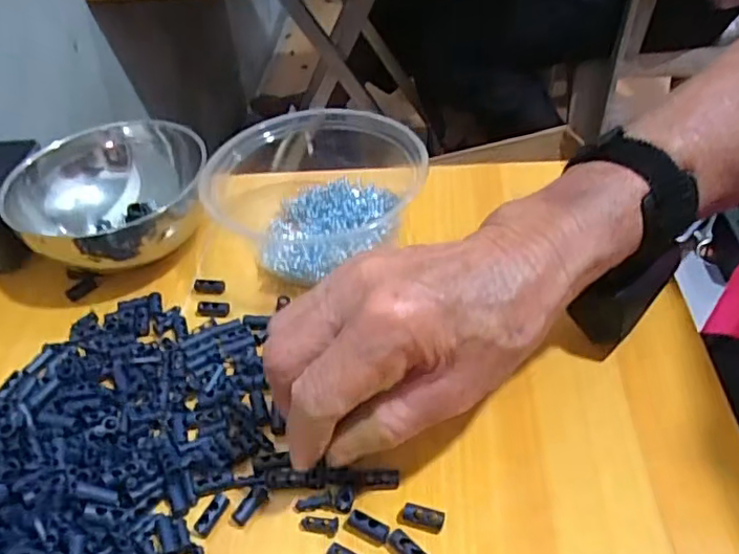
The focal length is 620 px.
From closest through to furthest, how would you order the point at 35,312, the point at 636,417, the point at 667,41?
the point at 636,417, the point at 35,312, the point at 667,41

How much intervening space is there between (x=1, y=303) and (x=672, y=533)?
0.403 meters

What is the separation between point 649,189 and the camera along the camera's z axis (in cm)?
27.6

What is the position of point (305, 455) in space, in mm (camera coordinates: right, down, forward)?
(-26, 73, 252)

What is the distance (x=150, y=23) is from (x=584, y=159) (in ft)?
4.212

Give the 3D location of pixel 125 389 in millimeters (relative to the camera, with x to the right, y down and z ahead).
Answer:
(-132, 61, 336)

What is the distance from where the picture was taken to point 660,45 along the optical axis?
36.07 inches

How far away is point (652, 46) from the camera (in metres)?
0.915

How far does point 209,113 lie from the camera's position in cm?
161.1

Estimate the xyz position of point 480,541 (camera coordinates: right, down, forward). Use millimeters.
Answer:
(49, 116, 265)

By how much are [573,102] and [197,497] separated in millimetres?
879

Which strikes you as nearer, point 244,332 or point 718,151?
point 718,151

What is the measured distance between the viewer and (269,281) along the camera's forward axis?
1.270 ft

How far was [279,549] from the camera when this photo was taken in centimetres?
27.3

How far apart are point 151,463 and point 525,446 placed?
0.181m

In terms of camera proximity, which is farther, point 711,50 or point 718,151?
point 711,50

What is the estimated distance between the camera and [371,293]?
23.1cm

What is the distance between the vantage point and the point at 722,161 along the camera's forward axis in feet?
0.962

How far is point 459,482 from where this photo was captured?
0.935 feet

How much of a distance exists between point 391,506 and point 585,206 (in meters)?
0.160

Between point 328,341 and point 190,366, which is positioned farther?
point 190,366

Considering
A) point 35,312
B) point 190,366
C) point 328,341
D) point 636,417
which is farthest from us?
point 35,312

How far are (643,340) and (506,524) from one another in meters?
0.125
